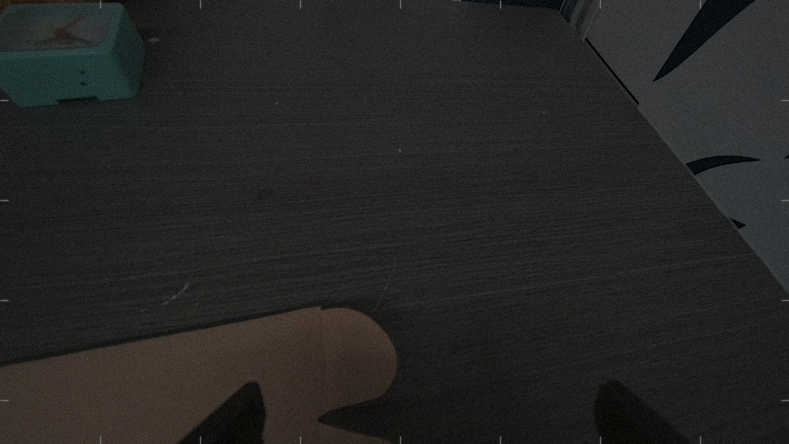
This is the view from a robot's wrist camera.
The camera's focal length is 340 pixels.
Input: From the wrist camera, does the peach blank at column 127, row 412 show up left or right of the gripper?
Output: left
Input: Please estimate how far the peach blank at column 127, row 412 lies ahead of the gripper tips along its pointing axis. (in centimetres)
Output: ~1.9 centimetres
